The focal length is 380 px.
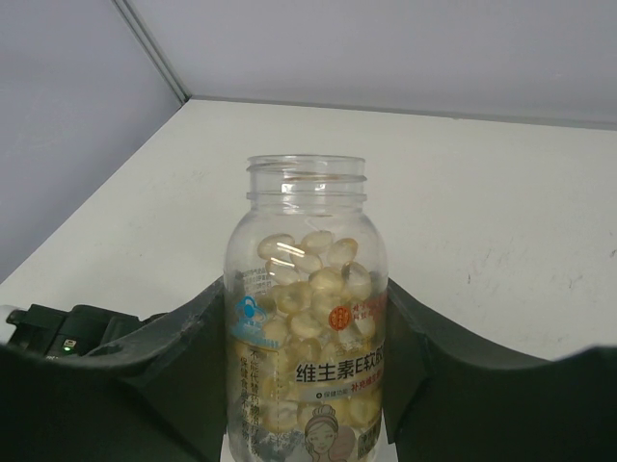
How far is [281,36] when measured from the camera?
0.710 m

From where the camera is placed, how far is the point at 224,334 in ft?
0.375

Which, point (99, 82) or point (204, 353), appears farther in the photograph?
point (99, 82)

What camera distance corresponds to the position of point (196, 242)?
0.632 metres

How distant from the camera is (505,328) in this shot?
0.392m

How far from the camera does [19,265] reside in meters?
0.833

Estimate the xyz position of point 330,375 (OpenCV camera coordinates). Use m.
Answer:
(0.005, 0.038, 0.099)

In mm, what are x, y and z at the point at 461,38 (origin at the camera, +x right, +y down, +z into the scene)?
(221, -285, 543)

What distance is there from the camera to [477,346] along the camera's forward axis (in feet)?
0.245

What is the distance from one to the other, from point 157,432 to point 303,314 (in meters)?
0.042

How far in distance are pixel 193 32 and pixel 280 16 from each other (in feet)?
0.859

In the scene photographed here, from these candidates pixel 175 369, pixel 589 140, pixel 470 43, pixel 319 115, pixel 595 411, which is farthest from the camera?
pixel 319 115

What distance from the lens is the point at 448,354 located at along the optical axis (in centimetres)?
6.9

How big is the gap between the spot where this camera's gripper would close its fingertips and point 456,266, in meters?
0.353

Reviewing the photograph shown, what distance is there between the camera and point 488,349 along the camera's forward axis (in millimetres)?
73

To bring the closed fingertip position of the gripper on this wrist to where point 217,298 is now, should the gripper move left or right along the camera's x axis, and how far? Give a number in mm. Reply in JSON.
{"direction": "left", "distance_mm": 26}

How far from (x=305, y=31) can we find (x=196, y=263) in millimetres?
456

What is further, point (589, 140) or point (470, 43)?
point (470, 43)

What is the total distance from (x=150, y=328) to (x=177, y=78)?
106.2 centimetres

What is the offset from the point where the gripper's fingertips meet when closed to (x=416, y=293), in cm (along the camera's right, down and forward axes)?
(12.9, 5.4, 29.9)

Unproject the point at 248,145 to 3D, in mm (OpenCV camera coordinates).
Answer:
(-126, -179, 762)

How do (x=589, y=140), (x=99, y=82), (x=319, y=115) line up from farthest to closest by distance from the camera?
1. (x=99, y=82)
2. (x=319, y=115)
3. (x=589, y=140)

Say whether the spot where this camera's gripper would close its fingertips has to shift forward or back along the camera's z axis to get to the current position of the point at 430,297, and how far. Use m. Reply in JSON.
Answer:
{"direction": "forward", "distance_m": 0.290}

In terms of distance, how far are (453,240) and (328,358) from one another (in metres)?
0.420

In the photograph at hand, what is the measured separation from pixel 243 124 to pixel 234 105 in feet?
0.338

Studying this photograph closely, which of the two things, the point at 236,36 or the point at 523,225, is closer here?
the point at 523,225

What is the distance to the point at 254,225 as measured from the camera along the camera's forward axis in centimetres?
10.6
